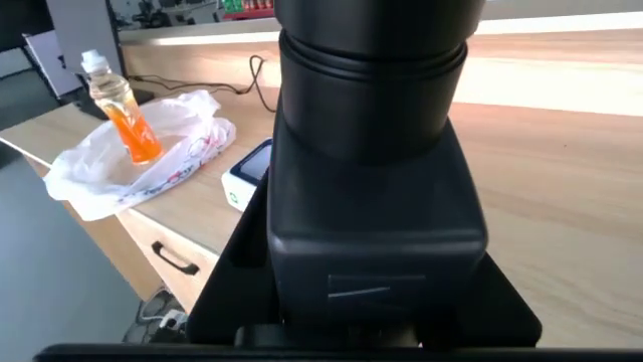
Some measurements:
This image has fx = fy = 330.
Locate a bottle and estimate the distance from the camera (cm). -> 135,123, 61 cm
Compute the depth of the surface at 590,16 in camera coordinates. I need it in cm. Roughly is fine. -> 39 cm
